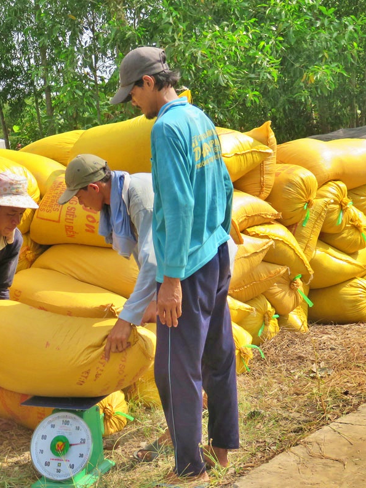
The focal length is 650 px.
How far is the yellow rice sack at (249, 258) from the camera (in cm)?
377.0
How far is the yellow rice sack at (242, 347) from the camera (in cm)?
345.1
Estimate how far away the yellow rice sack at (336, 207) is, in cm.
456.6
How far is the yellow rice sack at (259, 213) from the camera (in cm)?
392.6
